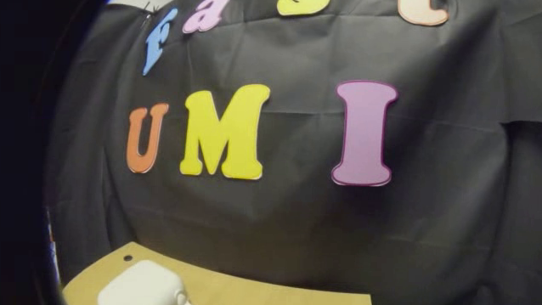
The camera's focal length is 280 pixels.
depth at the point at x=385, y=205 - 69.6 centimetres
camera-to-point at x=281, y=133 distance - 80.3 centimetres
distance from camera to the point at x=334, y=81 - 76.5 centimetres
